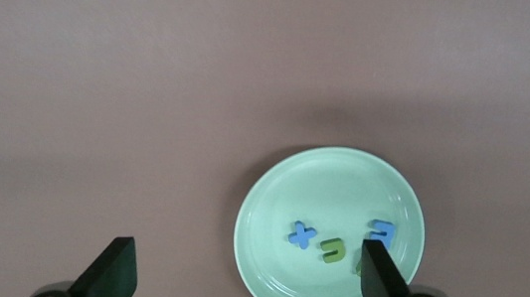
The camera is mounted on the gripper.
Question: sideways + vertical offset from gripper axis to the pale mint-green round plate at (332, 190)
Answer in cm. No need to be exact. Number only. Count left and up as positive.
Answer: (-7, -4)

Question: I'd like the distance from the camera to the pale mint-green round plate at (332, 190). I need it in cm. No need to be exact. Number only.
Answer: 42

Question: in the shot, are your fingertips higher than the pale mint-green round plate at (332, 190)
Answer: no

